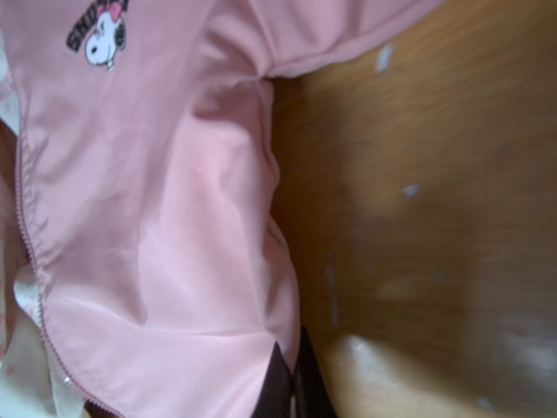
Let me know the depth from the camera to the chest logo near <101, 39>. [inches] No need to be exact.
6 in.
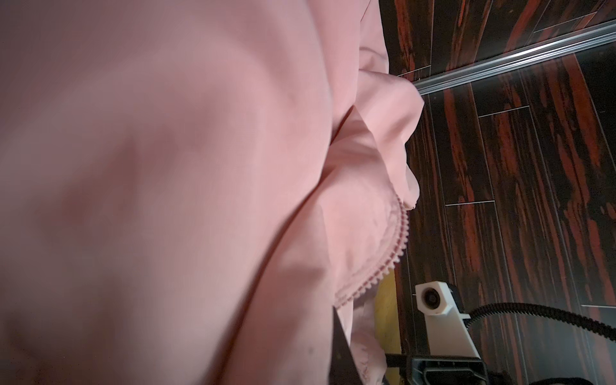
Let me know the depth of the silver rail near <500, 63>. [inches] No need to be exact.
23 in.
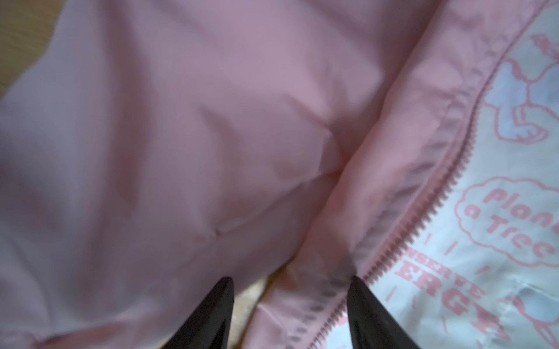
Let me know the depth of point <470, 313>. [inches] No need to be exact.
4 in.
